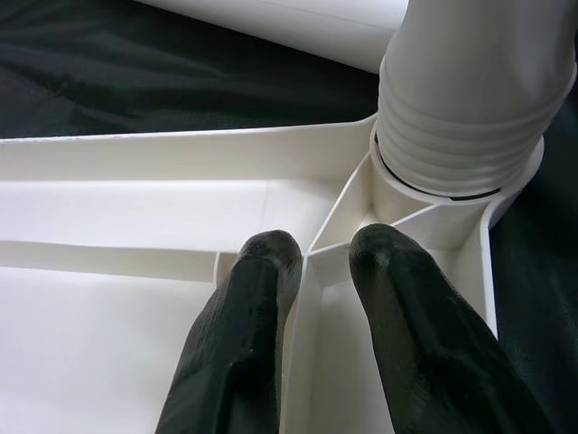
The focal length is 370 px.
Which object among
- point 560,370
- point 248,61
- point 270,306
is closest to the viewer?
point 270,306

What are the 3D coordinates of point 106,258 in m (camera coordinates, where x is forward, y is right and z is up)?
(0.169, -0.086, -0.018)

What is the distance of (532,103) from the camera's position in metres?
0.085

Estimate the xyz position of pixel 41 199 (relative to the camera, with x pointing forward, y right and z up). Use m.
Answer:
(0.216, -0.149, 0.011)

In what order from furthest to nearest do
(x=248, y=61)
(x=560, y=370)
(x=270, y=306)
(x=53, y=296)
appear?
(x=248, y=61) → (x=53, y=296) → (x=560, y=370) → (x=270, y=306)

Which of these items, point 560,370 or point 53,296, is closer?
point 560,370

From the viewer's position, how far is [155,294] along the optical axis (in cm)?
16.5

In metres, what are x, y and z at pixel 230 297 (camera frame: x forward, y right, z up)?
(0.067, -0.011, -0.015)

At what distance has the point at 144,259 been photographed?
0.534 feet

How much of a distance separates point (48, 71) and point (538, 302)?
0.355m

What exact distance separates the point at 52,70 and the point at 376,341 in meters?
0.323

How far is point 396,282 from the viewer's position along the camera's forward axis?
0.229ft

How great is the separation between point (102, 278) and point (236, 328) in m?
0.143

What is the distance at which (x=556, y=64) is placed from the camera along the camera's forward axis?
8.2cm

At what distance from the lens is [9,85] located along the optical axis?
288 mm

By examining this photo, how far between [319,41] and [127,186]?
5.26 inches

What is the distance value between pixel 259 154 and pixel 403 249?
10.3 centimetres

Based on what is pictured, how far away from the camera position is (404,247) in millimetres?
81

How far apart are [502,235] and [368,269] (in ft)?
0.324

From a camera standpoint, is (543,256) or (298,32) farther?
(298,32)

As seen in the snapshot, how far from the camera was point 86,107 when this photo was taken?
25.3 centimetres

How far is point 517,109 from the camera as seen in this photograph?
0.284ft

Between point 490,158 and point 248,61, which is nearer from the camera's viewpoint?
point 490,158
